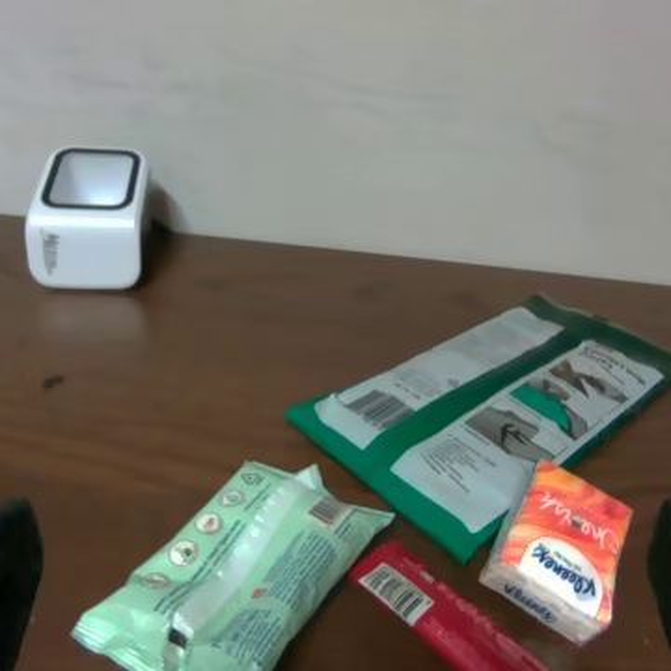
Which is the shorter object by length in real life, the white barcode scanner or the orange tissue pack at column 567, row 543?
=> the orange tissue pack
Keeping the pale green wipes pack at column 241, row 567 where it is, which way must the white barcode scanner be moved to reach it, right or left?
=> right
Compared to the orange tissue pack at column 567, row 543, which way vertically is the white barcode scanner in the image, down or up?
=> up
If someone slid the orange tissue pack at column 567, row 543 over to the flat green package, would it travel up or down in the frame?
=> up
To end up at the pale green wipes pack at column 241, row 567, does the white barcode scanner have to move farther from the camera or closer to it?
=> closer
Which side of the white barcode scanner is the orange tissue pack at column 567, row 543 on in the image, left or right?
=> right
To reach the red tube, which way would the white barcode scanner need to slide across the image, right or left?
=> right
